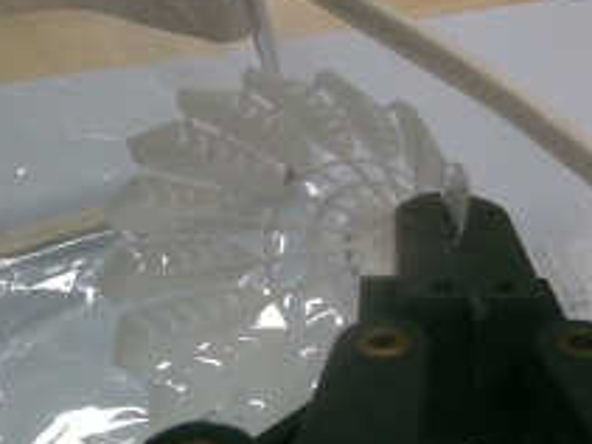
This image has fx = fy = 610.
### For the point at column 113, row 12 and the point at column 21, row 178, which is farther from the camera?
The point at column 21, row 178, I'd say.

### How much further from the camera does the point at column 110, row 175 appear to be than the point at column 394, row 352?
Estimated 264 millimeters.

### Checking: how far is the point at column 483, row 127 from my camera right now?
385 millimeters, roughly.

